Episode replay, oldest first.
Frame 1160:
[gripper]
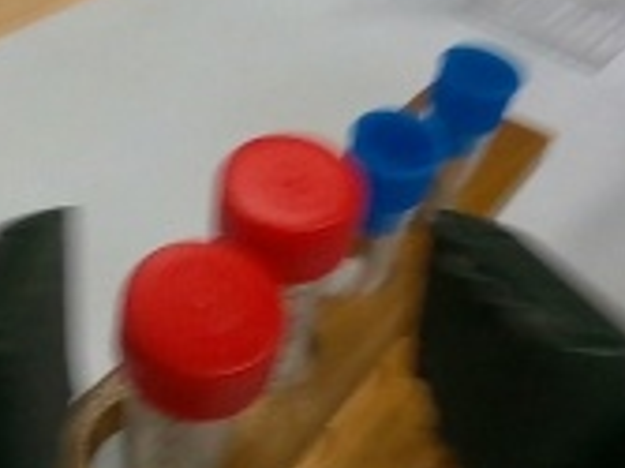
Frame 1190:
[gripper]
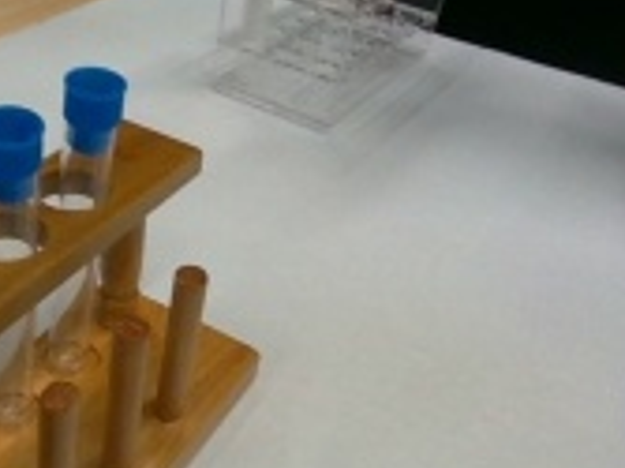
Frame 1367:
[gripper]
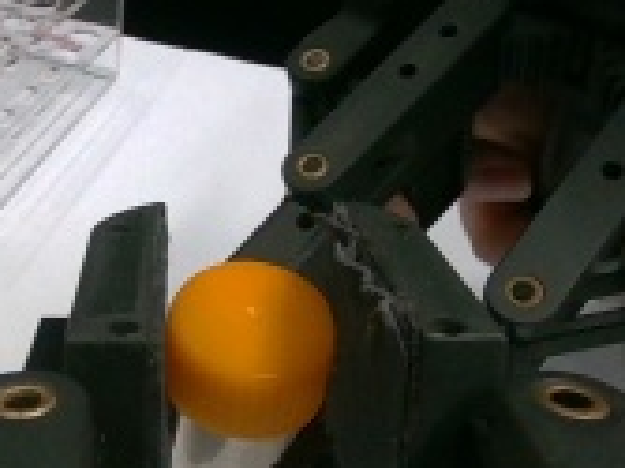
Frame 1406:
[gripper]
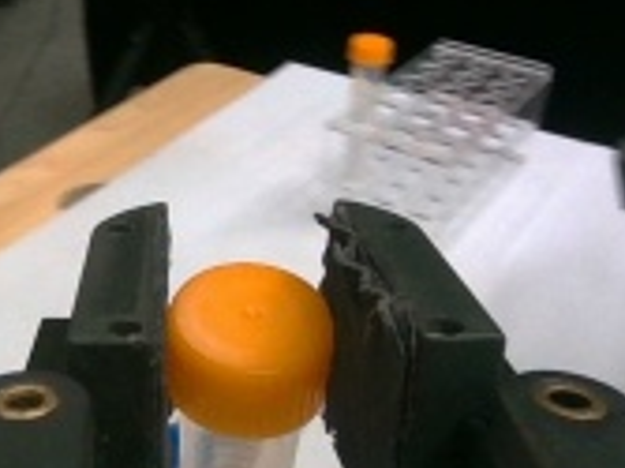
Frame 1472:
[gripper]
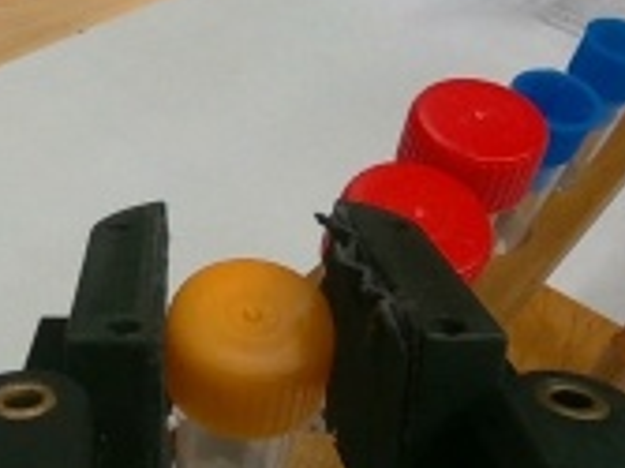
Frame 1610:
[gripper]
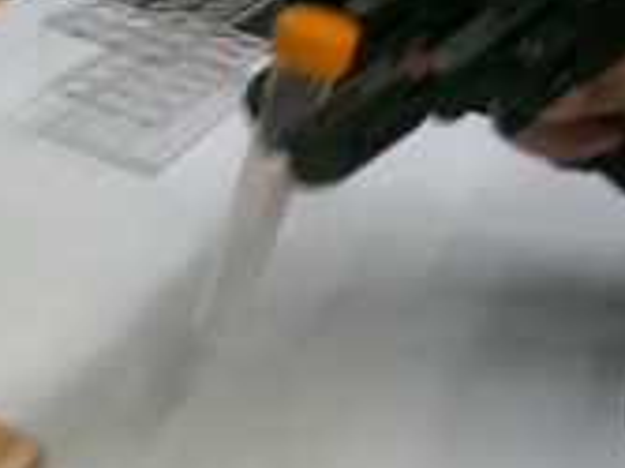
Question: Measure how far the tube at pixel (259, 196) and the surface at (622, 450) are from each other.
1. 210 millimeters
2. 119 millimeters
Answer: 1

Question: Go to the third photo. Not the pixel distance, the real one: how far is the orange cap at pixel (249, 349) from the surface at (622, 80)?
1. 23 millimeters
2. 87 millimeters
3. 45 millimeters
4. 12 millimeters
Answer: 2

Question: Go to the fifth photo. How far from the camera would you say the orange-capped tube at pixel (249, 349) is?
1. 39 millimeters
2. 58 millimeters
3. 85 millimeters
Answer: 3

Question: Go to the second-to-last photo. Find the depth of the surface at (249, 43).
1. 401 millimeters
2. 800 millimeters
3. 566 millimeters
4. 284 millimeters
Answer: 1

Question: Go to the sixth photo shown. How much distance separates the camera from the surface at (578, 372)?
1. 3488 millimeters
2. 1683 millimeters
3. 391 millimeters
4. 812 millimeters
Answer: 3

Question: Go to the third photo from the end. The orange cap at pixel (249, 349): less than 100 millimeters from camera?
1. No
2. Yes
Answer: 2

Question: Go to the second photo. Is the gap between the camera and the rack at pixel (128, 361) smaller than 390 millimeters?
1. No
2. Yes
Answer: 2

